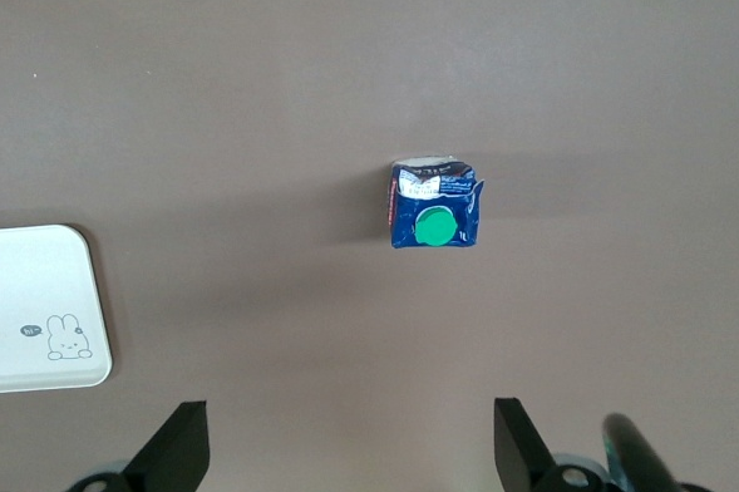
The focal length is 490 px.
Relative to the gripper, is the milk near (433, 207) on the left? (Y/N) N
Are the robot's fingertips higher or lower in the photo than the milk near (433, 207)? The robot's fingertips are lower in the photo.
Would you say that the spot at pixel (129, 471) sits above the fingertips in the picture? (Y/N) N.
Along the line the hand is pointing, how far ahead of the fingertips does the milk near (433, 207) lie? Close to 0.230 meters.
